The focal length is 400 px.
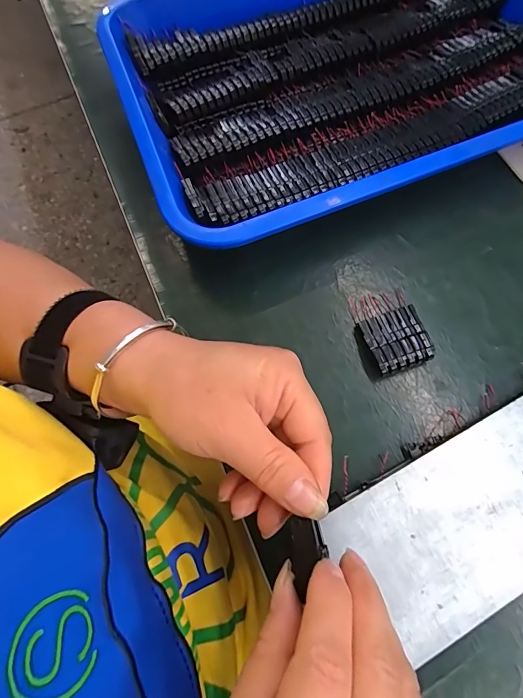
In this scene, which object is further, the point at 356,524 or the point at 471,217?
the point at 471,217

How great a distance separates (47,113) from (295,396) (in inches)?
68.43

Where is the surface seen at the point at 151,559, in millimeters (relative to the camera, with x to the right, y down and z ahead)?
(-58, 113, 244)

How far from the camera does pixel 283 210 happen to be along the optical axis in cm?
25.2

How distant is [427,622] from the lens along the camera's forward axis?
0.212 metres

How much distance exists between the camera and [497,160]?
291mm

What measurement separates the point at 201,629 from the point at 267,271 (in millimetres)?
224

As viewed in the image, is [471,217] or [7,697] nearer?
[7,697]

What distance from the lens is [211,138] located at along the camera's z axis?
0.936 ft

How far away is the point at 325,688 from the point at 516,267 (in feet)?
0.882

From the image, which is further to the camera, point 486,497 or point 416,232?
point 416,232

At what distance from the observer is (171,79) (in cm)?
32.5

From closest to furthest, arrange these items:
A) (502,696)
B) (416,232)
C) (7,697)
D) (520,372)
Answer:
(7,697), (502,696), (520,372), (416,232)

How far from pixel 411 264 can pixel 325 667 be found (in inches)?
9.10

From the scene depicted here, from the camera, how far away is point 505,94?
271mm

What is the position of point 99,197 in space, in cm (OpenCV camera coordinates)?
(-50.0, -48.1, 126.9)

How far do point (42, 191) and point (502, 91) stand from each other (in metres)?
1.450

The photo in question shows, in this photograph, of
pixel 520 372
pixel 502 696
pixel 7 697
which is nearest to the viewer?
pixel 7 697

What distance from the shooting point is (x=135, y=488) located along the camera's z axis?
0.919 ft

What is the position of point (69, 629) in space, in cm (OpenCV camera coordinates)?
(-8.1, 11.8, 19.8)

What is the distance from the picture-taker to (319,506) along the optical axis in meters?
0.183

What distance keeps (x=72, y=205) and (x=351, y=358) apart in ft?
4.398

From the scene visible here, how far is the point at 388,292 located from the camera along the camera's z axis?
0.272m
